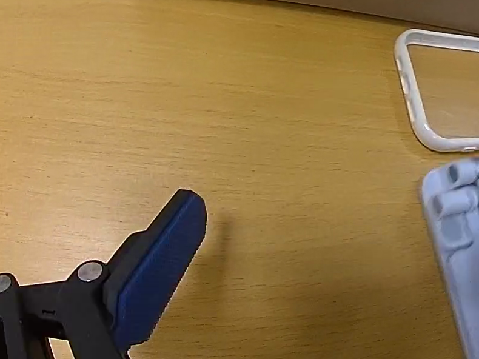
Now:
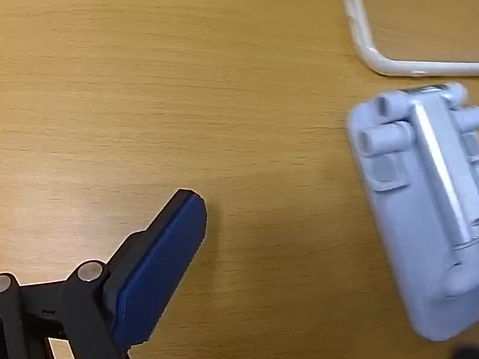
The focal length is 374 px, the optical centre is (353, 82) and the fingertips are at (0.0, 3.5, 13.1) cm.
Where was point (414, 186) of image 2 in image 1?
[477, 244]
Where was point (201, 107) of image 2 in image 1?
[260, 183]
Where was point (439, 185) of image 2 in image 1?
out of view
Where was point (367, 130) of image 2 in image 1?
[439, 194]
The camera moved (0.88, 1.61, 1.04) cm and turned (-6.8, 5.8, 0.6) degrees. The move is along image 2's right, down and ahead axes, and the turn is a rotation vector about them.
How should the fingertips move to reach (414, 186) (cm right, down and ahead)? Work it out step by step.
In image 1: (477, 244)
Lens distortion: too large to triangulate
Depth by eye ≈ 14.8 cm
Right of the camera = (x − centre x) × depth / focal length = (414 − 353) × 14.8 / 374 = 2.4 cm
Down from the camera = (y − centre y) × depth / focal length = (186 − 82) × 14.8 / 374 = 4.1 cm
Offset = (right, down, depth) − fingertips = (2.4, 4.1, 14.8) − (0.0, 3.5, 13.1) = (2.4, 0.6, 1.7) cm
Between the fingers? maybe
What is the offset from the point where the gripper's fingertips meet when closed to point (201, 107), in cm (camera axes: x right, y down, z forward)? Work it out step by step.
In image 1: (260, 183)
Lens distortion: too large to triangulate
Depth by eye ≈ 14.1 cm
Right of the camera ≈ -6.1 cm
Down from the camera ≈ 1.0 cm
Offset = (right, down, depth) − fingertips = (-6.1, 1.0, 14.1) − (0.0, 3.5, 13.1) = (-6.1, -2.5, 1.0) cm
Between the fingers? no
